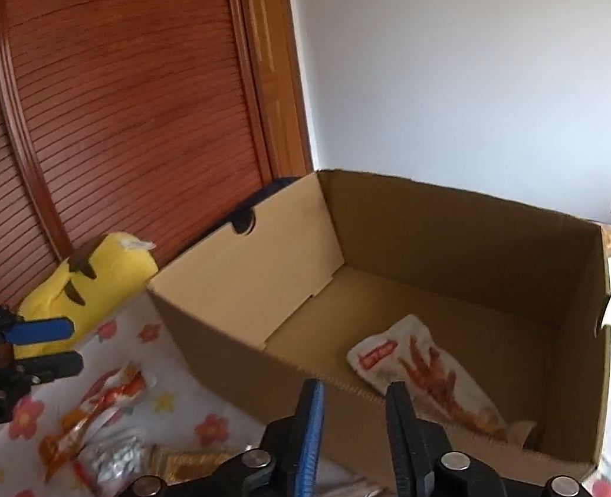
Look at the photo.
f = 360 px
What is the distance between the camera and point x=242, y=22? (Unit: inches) 37.4 inches.
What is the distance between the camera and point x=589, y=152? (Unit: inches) 51.1 inches.
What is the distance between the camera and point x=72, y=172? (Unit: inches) 27.0 inches.
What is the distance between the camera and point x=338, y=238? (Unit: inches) 17.3 inches.
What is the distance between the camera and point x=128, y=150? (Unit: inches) 31.4 inches.
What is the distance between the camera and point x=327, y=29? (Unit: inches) 70.1 inches.
